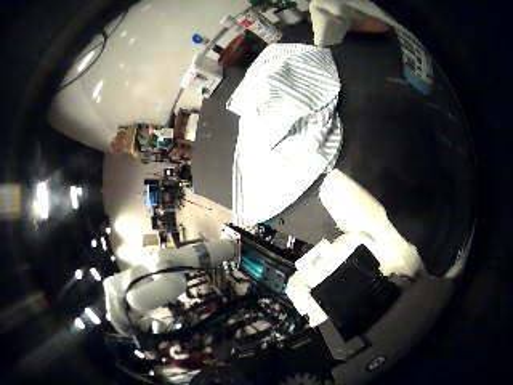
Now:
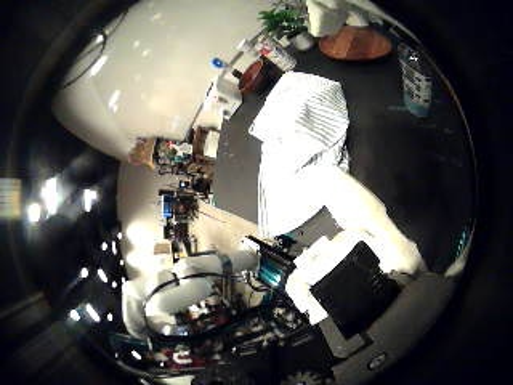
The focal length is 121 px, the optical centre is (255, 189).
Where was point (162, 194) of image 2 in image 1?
[147, 184]
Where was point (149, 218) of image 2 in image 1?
[136, 210]
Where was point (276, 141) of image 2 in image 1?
[254, 114]
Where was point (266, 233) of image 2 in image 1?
[241, 221]
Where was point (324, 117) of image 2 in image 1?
[309, 78]
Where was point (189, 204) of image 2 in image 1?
[175, 192]
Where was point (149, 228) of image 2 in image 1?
[137, 220]
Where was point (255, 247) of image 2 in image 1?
[236, 236]
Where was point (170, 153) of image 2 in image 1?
[151, 139]
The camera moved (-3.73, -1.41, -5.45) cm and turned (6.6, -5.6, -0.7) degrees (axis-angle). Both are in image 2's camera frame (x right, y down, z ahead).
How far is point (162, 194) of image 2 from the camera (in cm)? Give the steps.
Same point in image 1: (147, 184)
Lens distortion: too large to triangulate
Estimated depth ≈ 418.1 cm
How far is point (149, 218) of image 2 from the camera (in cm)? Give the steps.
Same point in image 1: (136, 210)
Lens distortion: too large to triangulate
Estimated depth ≈ 396.4 cm
